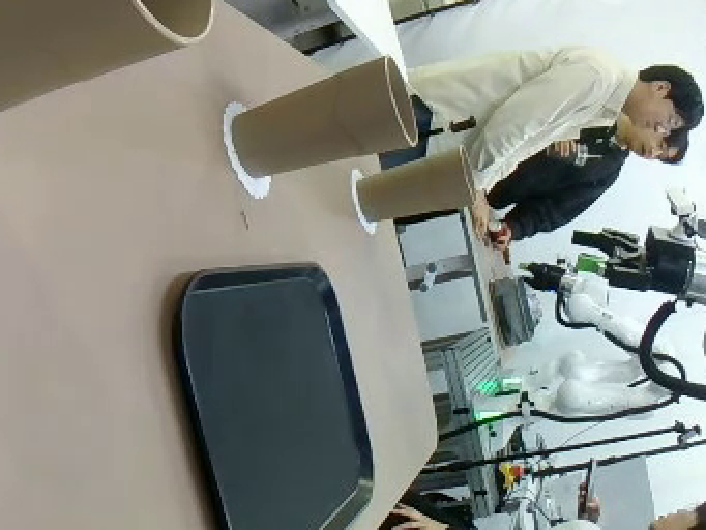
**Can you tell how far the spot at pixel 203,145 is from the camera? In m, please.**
Approximately 0.632 m.

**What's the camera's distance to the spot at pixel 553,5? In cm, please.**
Roughly 335.6 cm from the viewpoint.

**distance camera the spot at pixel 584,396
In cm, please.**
Roughly 241.4 cm.

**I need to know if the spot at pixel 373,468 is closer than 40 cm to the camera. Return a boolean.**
false

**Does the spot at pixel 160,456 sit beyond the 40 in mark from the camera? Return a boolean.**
false

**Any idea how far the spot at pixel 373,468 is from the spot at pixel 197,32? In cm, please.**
Estimated: 62.2 cm.

